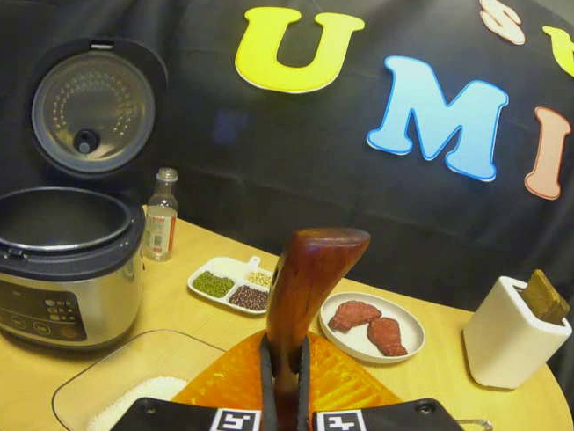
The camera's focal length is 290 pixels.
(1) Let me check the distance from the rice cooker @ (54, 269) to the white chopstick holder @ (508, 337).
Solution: 575 mm
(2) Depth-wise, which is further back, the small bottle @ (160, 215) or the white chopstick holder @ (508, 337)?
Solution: The small bottle
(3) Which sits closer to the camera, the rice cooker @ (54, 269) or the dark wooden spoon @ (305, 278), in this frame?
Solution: The dark wooden spoon
